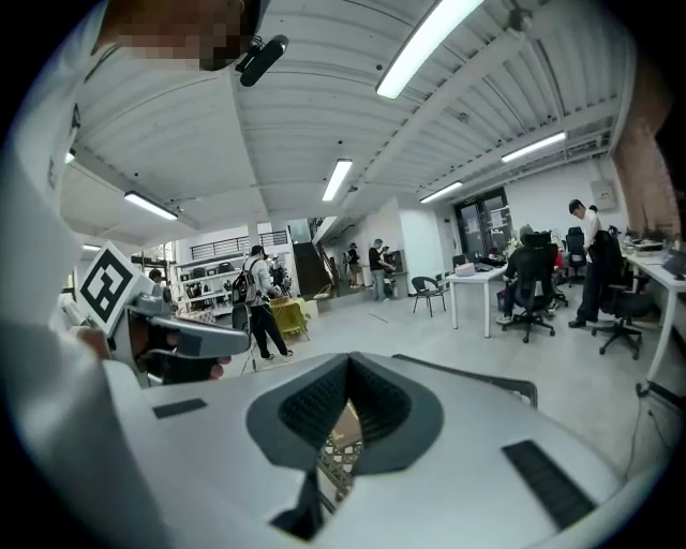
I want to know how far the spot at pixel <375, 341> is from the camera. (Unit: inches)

86.5in

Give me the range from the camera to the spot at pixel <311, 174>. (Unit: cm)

262.0cm

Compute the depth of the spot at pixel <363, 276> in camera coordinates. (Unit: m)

5.487m

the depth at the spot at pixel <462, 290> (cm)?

349.5cm

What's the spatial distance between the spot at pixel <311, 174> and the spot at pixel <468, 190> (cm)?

437.4cm

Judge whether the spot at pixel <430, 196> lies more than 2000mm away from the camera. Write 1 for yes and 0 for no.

1

